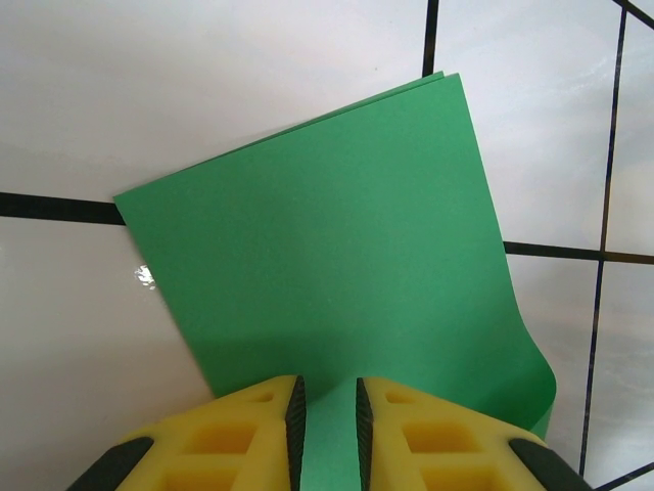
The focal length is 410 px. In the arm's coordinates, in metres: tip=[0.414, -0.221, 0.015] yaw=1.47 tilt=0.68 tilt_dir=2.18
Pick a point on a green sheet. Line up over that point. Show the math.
Green sheet: at (330, 251)
Going straight down, the gripper lands at: (318, 387)
Offset right in the picture ~ 0.003 m
Offset up in the picture ~ 0.033 m
Picture right, in the arm's axes = (cos(yaw), sin(yaw)) = (cos(1.47), sin(1.47)) = (0.101, 0.995)
Picture up, in the arm's axes = (-sin(yaw), cos(yaw)) = (-0.995, 0.101)
Move = offset right * picture right + offset up * picture up = 0.003 * (0.101, 0.995) + 0.033 * (-0.995, 0.101) = (-0.033, 0.006) m
Target = tip + move = (0.414, -0.221) + (-0.033, 0.006) = (0.381, -0.215) m
Length of the move = sqrt((-0.033)**2 + 0.006**2) = 0.034 m
Lined up before moving (within 0.02 m)? 0.034 >= 0.02, so no
